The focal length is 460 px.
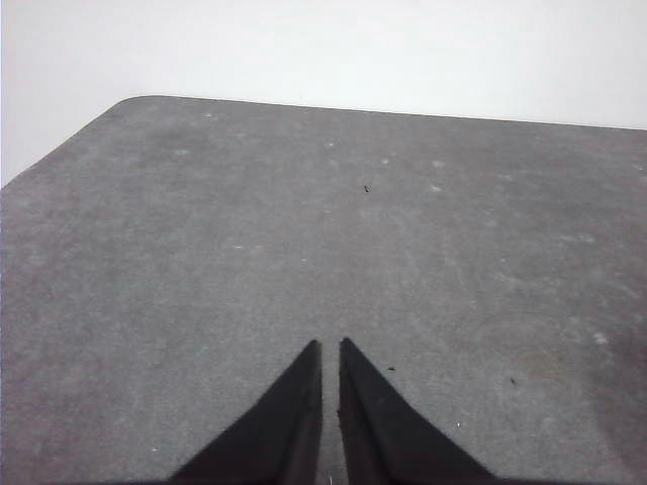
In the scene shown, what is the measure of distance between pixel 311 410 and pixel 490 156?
0.55 meters

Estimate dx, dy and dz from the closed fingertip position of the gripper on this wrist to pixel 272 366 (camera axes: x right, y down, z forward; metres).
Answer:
(-0.036, 0.044, 0.149)

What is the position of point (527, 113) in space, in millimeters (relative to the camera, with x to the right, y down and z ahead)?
(310, -205, 730)

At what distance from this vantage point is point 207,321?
0.985ft

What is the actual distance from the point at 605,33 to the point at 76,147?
2.383 ft

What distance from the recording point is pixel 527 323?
1.050ft

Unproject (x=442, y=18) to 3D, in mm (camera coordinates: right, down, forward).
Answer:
(157, -317, 652)

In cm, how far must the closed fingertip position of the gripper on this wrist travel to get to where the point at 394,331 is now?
18.8

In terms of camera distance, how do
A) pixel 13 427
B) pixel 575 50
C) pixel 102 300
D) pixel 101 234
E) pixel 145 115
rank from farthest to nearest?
pixel 575 50 > pixel 145 115 > pixel 101 234 > pixel 102 300 > pixel 13 427

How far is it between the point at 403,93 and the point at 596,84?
295 mm

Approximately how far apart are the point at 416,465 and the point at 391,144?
0.56 metres

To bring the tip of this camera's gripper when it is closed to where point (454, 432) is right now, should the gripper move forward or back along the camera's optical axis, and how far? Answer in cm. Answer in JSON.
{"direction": "forward", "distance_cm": 11.9}

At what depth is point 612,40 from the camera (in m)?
0.67

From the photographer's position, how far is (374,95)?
0.71 m

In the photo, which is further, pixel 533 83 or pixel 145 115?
pixel 533 83

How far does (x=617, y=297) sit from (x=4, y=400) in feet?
1.34

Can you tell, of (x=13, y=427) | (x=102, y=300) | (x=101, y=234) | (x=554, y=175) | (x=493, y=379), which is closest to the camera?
(x=13, y=427)

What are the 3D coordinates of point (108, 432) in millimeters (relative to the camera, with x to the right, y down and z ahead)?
(-111, 95, 230)

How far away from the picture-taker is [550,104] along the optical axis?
722mm

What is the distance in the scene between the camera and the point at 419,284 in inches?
13.77

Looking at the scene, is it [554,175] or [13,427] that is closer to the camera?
[13,427]

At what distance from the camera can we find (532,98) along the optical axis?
716mm

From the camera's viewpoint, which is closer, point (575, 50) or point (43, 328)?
point (43, 328)

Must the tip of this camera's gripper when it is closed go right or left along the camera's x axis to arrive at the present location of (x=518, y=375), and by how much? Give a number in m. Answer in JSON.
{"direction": "right", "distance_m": 0.112}

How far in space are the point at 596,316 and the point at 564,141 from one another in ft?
1.33

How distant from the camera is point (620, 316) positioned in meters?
0.33

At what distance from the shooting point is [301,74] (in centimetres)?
68.8
